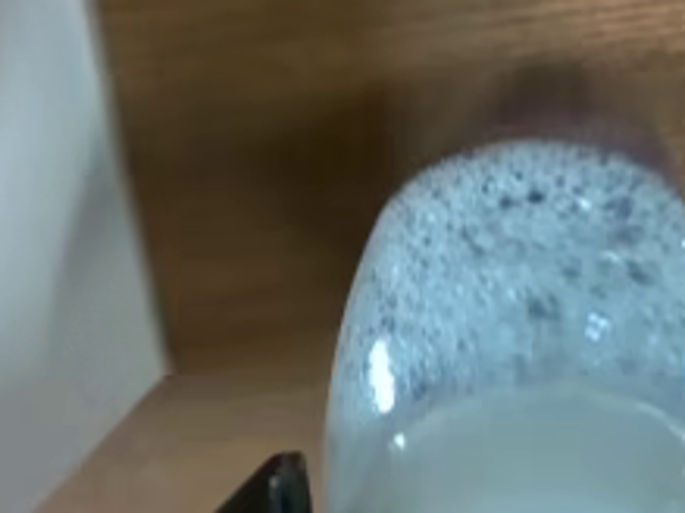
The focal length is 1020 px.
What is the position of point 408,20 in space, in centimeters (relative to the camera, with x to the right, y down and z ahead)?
(1.3, -4.8, 20.5)

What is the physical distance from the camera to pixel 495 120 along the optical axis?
0.21 metres

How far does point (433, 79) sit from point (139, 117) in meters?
0.06

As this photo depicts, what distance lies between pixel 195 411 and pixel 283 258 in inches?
1.64

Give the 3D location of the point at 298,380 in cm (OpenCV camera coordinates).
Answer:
(-0.8, 2.7, 23.5)

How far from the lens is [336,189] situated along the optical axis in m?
0.22

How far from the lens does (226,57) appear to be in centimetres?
21.6

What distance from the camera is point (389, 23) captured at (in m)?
0.21

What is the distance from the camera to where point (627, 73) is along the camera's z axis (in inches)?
7.78

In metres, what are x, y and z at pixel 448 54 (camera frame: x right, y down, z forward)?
(0.022, -0.041, 0.205)

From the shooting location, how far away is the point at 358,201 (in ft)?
0.72

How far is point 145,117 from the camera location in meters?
0.22

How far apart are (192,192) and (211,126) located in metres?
0.01

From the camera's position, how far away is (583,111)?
202mm

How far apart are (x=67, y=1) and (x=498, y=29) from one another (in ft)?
0.28

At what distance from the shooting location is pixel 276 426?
240mm
